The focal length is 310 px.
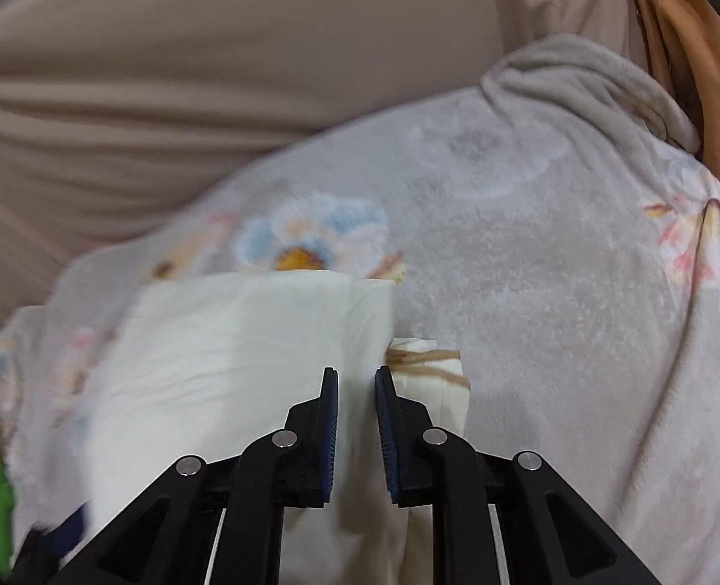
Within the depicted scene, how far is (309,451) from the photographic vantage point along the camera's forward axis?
0.075 m

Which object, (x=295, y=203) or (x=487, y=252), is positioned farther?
(x=295, y=203)

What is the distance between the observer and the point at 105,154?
0.342 metres

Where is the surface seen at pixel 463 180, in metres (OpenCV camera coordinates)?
(0.106, -0.115, 0.290)

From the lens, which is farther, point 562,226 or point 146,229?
point 146,229

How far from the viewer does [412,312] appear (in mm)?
236

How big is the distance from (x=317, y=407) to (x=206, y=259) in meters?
0.314

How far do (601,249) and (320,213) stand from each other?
28.1cm

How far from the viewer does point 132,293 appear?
1.167 ft

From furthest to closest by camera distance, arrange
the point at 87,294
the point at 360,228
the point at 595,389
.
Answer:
the point at 87,294, the point at 360,228, the point at 595,389

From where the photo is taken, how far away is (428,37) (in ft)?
0.992

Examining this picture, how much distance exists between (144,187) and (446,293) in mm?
525

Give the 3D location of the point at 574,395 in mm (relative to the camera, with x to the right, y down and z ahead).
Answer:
(137, 65, 154)

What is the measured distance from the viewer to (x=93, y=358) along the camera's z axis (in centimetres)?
30.5

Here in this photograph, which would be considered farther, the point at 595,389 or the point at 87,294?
the point at 87,294

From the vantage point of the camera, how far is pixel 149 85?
274 millimetres

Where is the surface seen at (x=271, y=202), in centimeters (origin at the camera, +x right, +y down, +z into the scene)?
(-11.0, -11.2, 36.5)

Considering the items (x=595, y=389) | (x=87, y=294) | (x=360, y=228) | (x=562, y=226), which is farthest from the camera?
(x=87, y=294)

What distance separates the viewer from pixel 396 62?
1.109 feet

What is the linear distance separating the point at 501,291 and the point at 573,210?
0.112m

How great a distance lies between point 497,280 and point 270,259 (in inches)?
8.81

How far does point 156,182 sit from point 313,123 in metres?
0.293

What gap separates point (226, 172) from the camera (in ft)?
1.475
